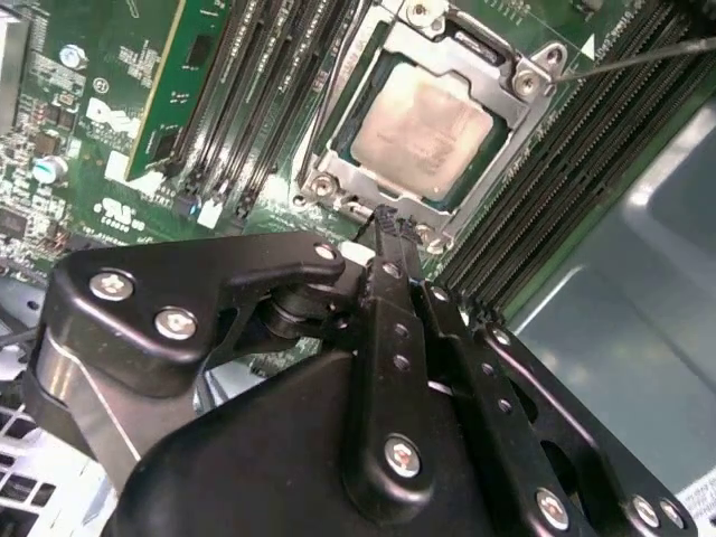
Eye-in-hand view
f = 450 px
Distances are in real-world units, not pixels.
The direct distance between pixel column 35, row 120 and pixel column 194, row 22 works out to 0.082 m.
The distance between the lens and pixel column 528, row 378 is 0.107 m.
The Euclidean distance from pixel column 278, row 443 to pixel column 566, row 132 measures 0.163 m.
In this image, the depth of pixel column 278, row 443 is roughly 0.062 m.
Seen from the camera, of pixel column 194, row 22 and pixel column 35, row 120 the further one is pixel column 35, row 120.
